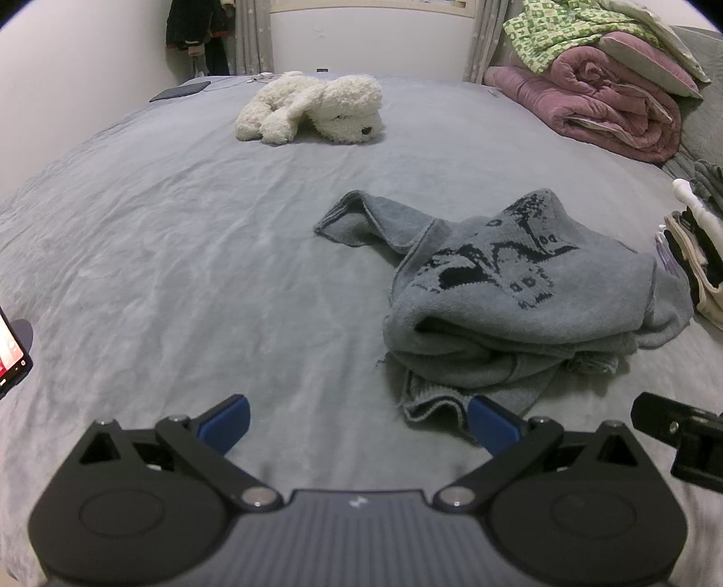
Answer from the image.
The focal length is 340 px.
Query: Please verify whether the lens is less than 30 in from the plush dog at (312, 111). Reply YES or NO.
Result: YES
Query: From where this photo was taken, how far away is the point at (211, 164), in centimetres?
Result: That's 44.6 cm.
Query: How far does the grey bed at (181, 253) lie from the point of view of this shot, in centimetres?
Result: It's about 29.6 cm away.
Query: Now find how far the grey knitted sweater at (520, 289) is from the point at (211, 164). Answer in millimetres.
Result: 466 mm
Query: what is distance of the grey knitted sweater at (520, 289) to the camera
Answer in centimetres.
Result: I'd say 20.0 cm.
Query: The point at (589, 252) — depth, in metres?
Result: 0.218 m from the camera.
